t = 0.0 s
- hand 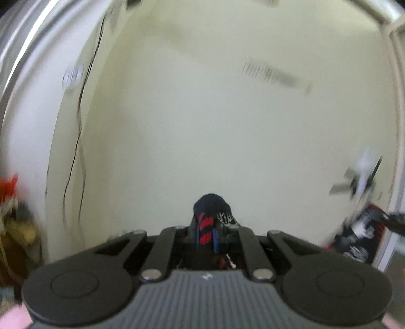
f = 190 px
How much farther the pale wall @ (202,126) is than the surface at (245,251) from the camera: 51.0 centimetres.
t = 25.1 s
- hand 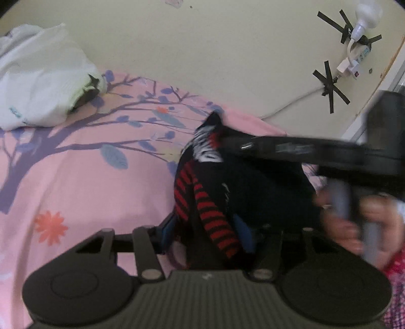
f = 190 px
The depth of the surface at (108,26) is 27.5 centimetres.
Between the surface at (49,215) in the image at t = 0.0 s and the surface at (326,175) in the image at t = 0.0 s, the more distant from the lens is the surface at (326,175) in the image at t = 0.0 s.
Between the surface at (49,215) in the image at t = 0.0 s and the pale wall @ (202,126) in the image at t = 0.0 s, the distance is 58.2 centimetres.
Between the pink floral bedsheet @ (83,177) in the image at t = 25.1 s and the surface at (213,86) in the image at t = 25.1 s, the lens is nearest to the pink floral bedsheet @ (83,177) in the image at t = 25.1 s.
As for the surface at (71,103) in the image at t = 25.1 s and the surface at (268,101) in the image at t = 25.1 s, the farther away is the surface at (268,101) in the image at t = 25.1 s.
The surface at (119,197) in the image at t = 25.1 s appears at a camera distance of 17.0 centimetres.
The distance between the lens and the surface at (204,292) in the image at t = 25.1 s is 5.1 centimetres.
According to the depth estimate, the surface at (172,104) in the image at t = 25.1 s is 38.8 centimetres from the camera.
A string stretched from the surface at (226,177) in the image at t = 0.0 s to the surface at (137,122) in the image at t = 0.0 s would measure 34.2 centimetres.
